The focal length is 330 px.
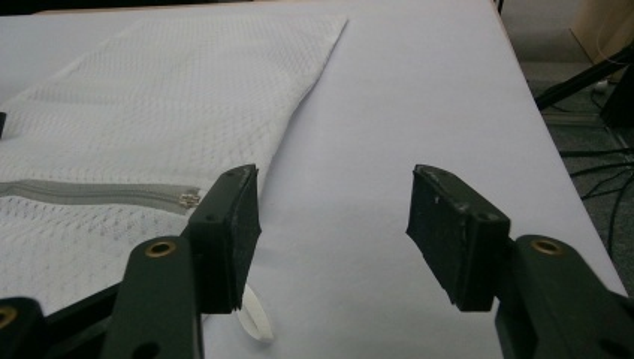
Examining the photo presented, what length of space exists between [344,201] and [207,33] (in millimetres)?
308

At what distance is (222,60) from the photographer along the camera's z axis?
32.4cm

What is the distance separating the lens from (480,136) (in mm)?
196

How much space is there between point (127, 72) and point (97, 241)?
22.6 cm

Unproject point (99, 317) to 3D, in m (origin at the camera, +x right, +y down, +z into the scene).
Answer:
(-0.043, 0.028, 0.065)

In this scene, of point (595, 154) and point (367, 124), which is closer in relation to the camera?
point (367, 124)

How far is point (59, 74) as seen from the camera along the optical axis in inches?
13.99

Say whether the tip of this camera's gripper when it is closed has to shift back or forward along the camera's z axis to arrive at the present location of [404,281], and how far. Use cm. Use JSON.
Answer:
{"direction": "forward", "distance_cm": 2.5}

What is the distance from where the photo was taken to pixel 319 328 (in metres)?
0.128

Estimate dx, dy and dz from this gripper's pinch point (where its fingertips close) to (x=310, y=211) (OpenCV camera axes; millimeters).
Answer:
(-12, 11, 60)

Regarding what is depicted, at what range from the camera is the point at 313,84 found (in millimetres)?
265

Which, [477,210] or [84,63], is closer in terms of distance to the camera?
[477,210]

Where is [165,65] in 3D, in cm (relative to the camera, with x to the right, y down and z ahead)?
(-15.6, -11.7, 33.3)

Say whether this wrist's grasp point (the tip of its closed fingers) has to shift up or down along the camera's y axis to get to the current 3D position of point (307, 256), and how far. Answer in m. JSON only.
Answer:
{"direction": "down", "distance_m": 0.030}

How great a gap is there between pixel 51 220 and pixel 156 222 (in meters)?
0.073

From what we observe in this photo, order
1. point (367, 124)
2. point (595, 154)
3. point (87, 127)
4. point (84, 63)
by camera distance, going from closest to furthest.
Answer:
point (367, 124)
point (87, 127)
point (84, 63)
point (595, 154)

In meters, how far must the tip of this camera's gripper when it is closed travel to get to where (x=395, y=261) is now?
0.051

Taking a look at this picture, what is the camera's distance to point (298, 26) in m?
0.356

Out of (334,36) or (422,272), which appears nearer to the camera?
(422,272)

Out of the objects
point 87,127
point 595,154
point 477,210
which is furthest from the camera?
point 595,154

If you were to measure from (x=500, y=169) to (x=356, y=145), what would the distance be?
0.269 ft

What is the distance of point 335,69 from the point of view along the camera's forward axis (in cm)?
28.1

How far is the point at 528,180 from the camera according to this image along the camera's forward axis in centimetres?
16.8

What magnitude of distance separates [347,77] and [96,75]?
0.268m

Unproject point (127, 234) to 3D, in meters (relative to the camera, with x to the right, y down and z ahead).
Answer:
(-0.103, 0.030, 0.177)

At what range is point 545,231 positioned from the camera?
0.145 meters

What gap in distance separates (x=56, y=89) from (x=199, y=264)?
367 mm
